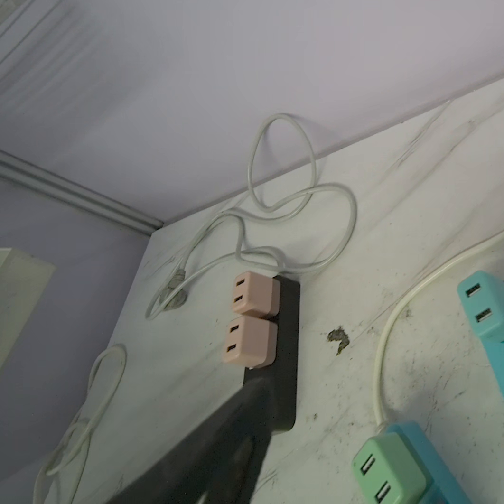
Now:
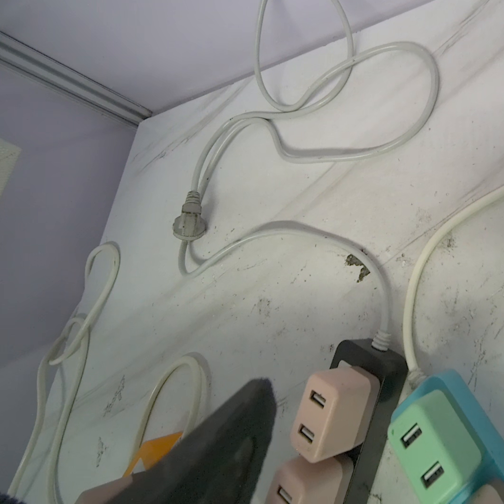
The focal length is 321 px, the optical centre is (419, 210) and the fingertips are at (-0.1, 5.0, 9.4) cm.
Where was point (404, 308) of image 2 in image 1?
[374, 373]
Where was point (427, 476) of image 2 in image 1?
[379, 495]
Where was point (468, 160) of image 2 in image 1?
[419, 246]
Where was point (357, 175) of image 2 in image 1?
[335, 265]
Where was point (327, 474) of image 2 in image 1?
out of view
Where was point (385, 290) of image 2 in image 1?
[359, 359]
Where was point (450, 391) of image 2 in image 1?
[405, 434]
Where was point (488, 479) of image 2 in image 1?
[434, 503]
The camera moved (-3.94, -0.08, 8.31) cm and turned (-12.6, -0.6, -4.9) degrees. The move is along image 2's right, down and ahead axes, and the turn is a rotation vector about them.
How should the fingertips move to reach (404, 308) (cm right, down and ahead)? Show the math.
Match in image 1: (374, 373)
Lens distortion: small
Corrected for the turn = (374, 373) rotated by (12.6, 0.6, 4.9) degrees = (371, 288)
Disparity in x = 371 - 404 = -33 px
Pixels from centre = 371 - 419 = -48 px
Depth = (focal length * move right - pixels from centre * move ahead) / disparity = (321 * (-3.94) - (-48) * 8.31) / (-33) = (-1264.74 - (-398.88)) / (-33) = -865.86 / (-33) = 26.2 cm
Right of the camera: about -1.2 cm
Down from the camera: about 7.5 cm
From the fingertips = (right, down, depth) - fingertips = (-1.2, 7.5, 26.2) - (-0.1, 5.0, 9.4) = (-1.1, 2.5, 16.8) cm
Between the fingers? no
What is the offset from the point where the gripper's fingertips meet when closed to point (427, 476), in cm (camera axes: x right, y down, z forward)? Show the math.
Match in image 1: (379, 495)
Lens distortion: small
Corrected for the turn = (379, 495) rotated by (12.6, 0.6, 4.9) degrees = (370, 384)
Disparity in y = 384 - 476 = -92 px
Pixels from centre = 384 - 210 = 174 px
Depth = (focal length * move down - pixels from centre * move ahead) / disparity = (321 * (-0.08) - 174 * 8.31) / (-92) = (-25.68 - 1445.94) / (-92) = -1471.62 / (-92) = 16.0 cm
Right of the camera: about 0.4 cm
Down from the camera: about 12.4 cm
From the fingertips = (right, down, depth) - fingertips = (0.4, 12.4, 16.0) - (-0.1, 5.0, 9.4) = (0.5, 7.4, 6.6) cm
Between the fingers? no
